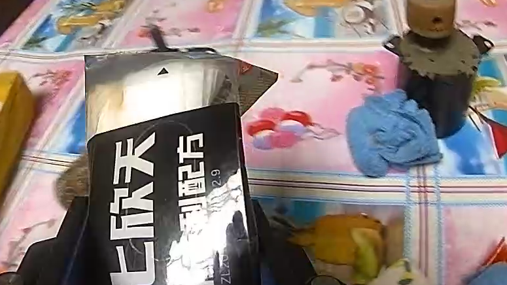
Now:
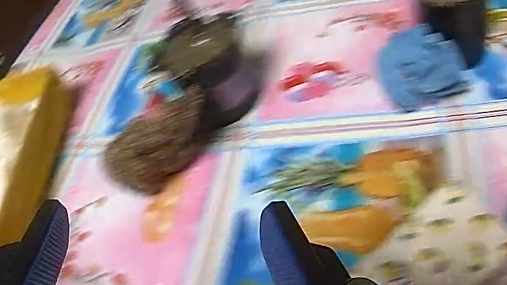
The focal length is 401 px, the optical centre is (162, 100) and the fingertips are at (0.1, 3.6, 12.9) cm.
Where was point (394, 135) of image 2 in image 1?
[354, 199]
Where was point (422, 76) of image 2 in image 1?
[392, 146]
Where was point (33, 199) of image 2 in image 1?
out of view
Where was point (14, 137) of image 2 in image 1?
out of view
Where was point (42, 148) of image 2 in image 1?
out of view
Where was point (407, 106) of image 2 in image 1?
[373, 172]
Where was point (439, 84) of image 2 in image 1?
[408, 156]
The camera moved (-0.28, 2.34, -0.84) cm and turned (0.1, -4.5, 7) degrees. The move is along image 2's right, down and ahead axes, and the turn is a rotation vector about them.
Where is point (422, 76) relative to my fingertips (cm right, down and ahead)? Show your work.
Match in image 1: (392, 146)
Lens distortion: too large to triangulate
Depth ≈ 20.0 cm
Right of the camera ≈ 15.2 cm
Down from the camera ≈ -1.4 cm
From the fingertips = (right, down, depth) - fingertips = (15.2, -1.4, 20.0) - (0.1, 3.6, 12.9) = (15.1, -5.0, 7.1) cm
Would the fingertips close on that exact spot? no
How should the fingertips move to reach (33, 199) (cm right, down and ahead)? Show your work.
Match in image 1: out of view, so can't triangulate
Depth ≈ 30.6 cm
Right of the camera ≈ -10.5 cm
Down from the camera ≈ 8.0 cm
From the fingertips = (right, down, depth) - fingertips = (-10.5, 8.0, 30.6) - (0.1, 3.6, 12.9) = (-10.6, 4.4, 17.7) cm
Would the fingertips close on that exact spot? no
